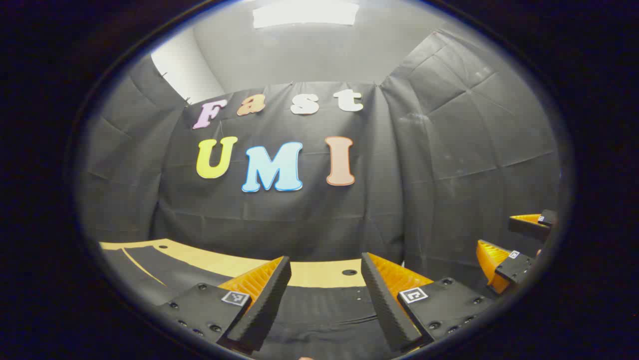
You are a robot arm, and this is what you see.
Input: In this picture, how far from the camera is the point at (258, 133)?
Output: 0.827 m
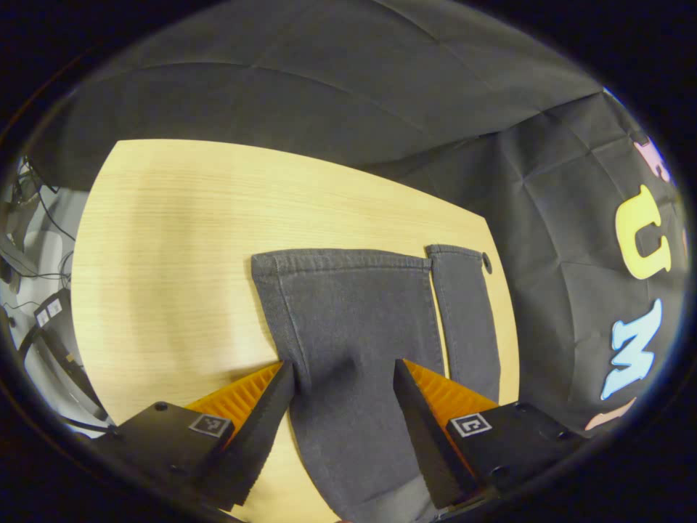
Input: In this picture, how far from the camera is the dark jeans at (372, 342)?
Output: 0.249 m
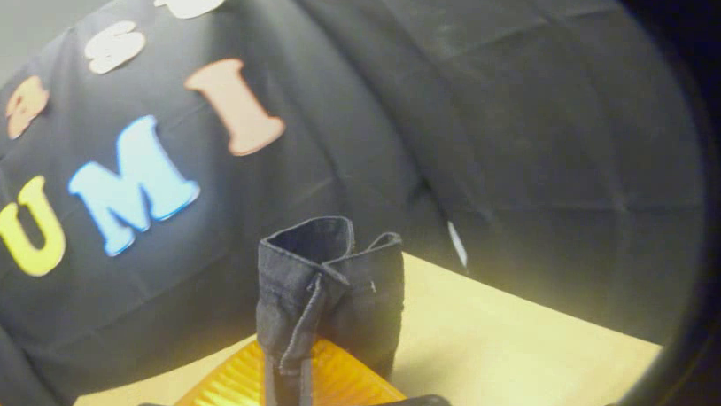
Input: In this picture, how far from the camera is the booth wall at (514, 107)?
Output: 0.448 m
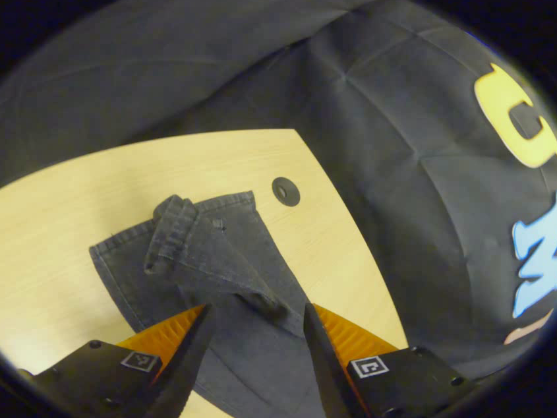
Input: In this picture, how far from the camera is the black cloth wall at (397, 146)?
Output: 0.576 m
